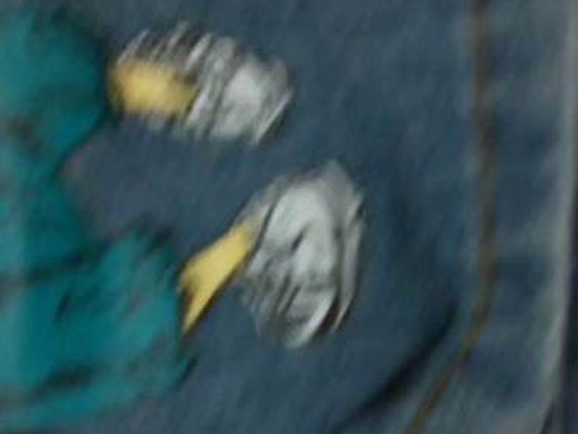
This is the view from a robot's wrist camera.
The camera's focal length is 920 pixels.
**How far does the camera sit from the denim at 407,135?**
14.5 cm

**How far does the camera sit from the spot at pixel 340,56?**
14.6 cm

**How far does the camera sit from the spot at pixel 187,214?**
13.8 cm

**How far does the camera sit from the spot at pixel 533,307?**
13.6 cm

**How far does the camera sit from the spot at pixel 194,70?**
14.3 cm

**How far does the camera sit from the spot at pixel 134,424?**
13.1 cm

